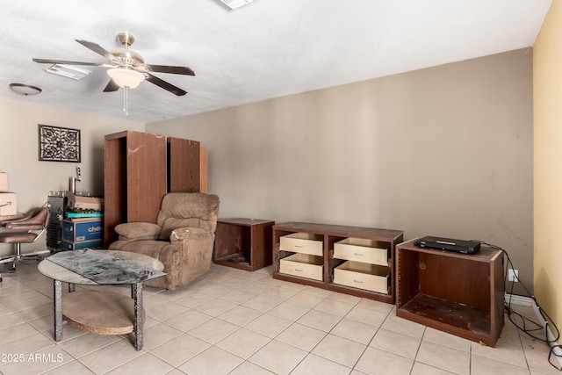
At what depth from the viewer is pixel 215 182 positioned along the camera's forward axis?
4.70 m

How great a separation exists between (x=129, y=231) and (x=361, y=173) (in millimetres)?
2729

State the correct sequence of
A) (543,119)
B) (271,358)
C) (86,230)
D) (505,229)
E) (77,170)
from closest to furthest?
(271,358), (543,119), (505,229), (86,230), (77,170)

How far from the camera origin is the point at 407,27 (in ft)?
7.20

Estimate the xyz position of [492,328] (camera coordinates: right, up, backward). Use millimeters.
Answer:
(1412, -939, -1893)

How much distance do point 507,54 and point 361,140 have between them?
1.49 metres

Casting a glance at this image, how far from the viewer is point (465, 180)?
2748 mm

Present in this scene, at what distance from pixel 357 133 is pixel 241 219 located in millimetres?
2018

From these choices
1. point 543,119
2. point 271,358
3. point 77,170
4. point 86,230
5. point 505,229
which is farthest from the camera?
point 77,170

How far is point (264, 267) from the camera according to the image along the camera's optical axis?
3.75 metres

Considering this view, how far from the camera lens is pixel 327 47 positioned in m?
2.51

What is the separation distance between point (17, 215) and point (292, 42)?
423cm

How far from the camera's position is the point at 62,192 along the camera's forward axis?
432 cm

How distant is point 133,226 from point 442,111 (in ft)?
11.7

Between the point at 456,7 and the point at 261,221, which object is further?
the point at 261,221

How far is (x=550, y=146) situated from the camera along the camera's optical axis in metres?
2.03

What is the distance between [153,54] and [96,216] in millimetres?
2483

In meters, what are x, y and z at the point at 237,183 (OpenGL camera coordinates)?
(-0.68, 0.05, -4.42)

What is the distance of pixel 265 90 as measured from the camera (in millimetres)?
3709

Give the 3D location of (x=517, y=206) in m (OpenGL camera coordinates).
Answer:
(2.13, -0.17, -2.54)

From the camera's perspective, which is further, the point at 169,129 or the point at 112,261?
the point at 169,129

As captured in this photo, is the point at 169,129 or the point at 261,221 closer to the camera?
the point at 261,221

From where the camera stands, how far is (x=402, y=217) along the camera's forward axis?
10.1 ft
